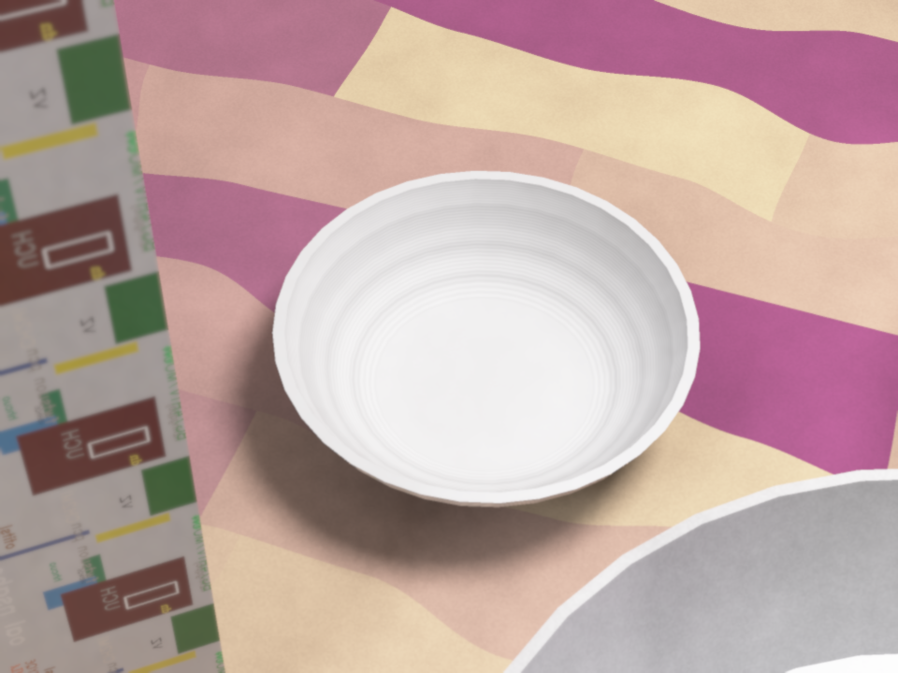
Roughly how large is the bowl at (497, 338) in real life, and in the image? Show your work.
Actual size ≈ 11.1 cm
Edge pixels: (273, 338), (699, 338)
Apparent size = 699 - 273 = 426 px
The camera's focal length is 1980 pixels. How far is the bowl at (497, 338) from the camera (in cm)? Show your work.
Distance = focal length × actual size / apparent size = 1980 × 11.1 / 426 = 51.6 cm
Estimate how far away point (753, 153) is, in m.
0.598
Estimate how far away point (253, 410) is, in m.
0.536
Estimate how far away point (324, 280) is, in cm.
53.8
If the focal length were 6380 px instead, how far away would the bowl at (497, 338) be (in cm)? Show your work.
Distance = focal length × actual size / apparent size = 6380 × 11.1 / 426 = 166.2 cm
